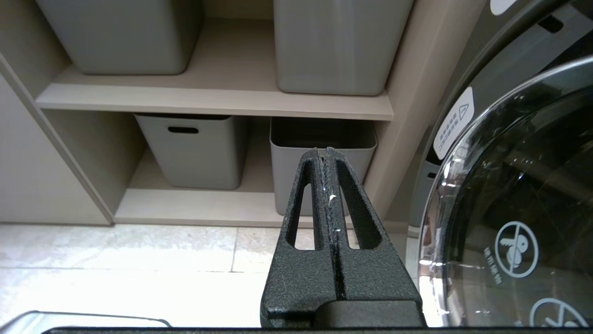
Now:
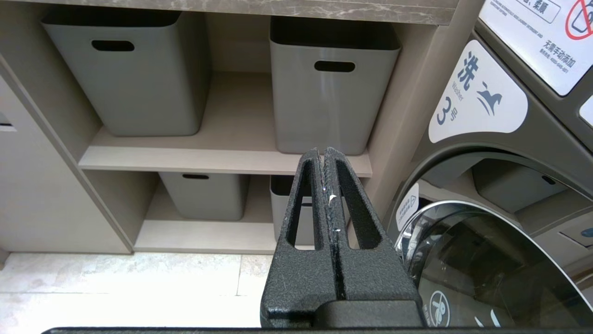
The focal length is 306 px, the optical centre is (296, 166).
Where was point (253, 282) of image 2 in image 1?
[250, 258]
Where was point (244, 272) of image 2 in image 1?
[241, 247]
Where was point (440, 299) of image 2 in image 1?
[516, 233]
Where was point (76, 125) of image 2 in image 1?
[32, 51]
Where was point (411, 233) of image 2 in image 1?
[463, 154]
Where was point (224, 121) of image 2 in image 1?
[216, 62]
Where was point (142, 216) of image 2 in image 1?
[125, 184]
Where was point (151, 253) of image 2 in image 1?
[134, 225]
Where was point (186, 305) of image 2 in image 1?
[172, 282]
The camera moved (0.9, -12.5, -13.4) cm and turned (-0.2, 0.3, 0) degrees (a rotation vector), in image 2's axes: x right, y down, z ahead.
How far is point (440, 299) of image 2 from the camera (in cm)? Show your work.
Match in image 1: (516, 233)
Lens distortion: small
Corrected for the turn = (516, 233) rotated by (0.2, -0.3, 0) degrees = (513, 232)
Disparity in x = 513 - 440 = 73 px
Pixels from centre = 513 - 296 = 217 px
Depth = (focal length * move right - pixels from centre * move ahead) / disparity = (306 * 0.9 - 217 * (-13.4)) / 73 = (275.4 - (-2907.8)) / 73 = 3183.2 / 73 = 43.6 cm
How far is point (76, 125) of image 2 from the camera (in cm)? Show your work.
Match in image 1: (32, 51)
Lens distortion: small
Corrected for the turn = (32, 51) rotated by (0.2, -0.3, 0) degrees = (29, 49)
Disparity in y = 49 - 125 = -76 px
Pixels from centre = 49 - 166 = -117 px
Depth = (focal length * move down - pixels from centre * move ahead) / disparity = (306 * (-12.5) - (-117) * (-13.4)) / (-76) = (-3825 - 1567.8) / (-76) = -5392.8 / (-76) = 71.0 cm
